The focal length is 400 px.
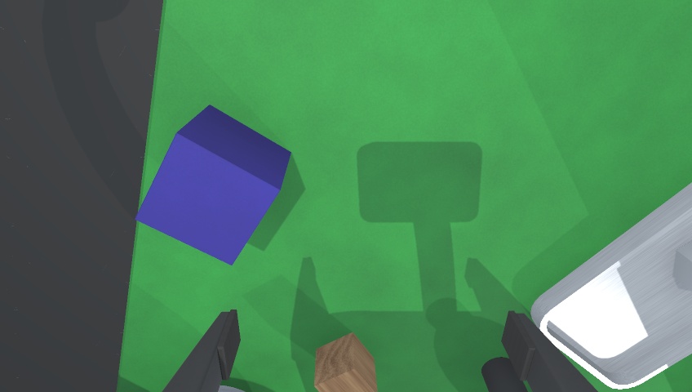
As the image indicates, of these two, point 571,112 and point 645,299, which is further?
point 645,299

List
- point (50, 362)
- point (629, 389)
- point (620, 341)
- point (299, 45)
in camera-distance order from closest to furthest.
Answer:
point (299, 45)
point (620, 341)
point (629, 389)
point (50, 362)

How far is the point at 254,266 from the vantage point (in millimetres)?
222

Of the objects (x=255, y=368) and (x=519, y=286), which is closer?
(x=519, y=286)

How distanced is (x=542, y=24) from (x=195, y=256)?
204 millimetres

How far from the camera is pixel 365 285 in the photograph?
0.753ft

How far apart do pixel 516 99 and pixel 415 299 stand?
0.407 ft

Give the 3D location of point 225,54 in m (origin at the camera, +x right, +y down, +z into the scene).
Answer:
(-0.052, -0.061, 0.171)

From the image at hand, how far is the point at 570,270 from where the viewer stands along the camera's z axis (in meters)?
0.228

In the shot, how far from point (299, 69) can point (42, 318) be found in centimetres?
125.4

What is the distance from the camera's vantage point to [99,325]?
1.080 metres

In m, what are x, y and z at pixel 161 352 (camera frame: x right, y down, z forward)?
(-0.117, 0.099, 0.250)

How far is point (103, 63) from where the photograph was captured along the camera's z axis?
776 millimetres

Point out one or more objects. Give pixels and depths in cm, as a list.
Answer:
- cap (502, 376): 24.6 cm
- cube (344, 367): 22.6 cm
- block (215, 184): 15.2 cm
- tray (626, 303): 23.6 cm

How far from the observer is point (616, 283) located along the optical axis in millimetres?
229

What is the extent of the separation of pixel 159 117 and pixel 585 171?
20.9 centimetres

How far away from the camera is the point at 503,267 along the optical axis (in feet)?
0.741

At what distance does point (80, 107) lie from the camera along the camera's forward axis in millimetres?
814
